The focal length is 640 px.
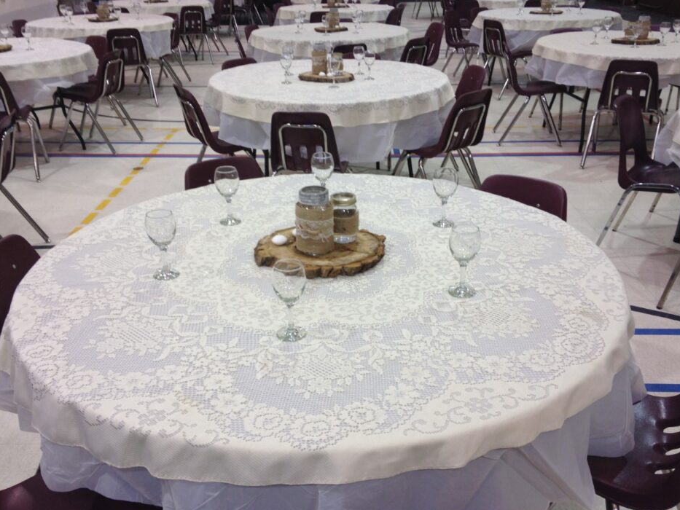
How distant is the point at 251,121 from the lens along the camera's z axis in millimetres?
4150

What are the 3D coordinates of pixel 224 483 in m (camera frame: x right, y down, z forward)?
(-0.23, 0.46, 1.29)

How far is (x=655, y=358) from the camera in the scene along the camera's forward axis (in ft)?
9.62

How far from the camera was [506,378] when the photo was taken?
1412mm

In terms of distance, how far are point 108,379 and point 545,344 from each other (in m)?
1.01

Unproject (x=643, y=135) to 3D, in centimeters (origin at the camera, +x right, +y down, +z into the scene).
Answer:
(173, -68, 366)

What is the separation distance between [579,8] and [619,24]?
2.63 feet

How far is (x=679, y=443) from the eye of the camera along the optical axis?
1693mm

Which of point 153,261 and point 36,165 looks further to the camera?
point 36,165

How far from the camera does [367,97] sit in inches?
157

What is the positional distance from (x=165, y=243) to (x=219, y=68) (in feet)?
28.1

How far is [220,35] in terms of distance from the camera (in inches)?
521

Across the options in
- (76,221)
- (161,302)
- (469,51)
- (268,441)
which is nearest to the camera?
(268,441)

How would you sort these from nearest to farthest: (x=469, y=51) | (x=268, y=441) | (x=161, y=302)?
(x=268, y=441) < (x=161, y=302) < (x=469, y=51)

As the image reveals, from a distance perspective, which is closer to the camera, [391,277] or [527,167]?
[391,277]

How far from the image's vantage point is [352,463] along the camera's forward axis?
4.05 feet

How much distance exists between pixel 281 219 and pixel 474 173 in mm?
2738

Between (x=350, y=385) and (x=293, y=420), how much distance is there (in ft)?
0.52

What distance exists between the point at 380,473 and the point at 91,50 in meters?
5.60

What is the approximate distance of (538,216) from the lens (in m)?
2.26

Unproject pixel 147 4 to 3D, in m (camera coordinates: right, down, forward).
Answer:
(-2.98, -3.88, 9.93)

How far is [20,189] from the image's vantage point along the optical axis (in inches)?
204
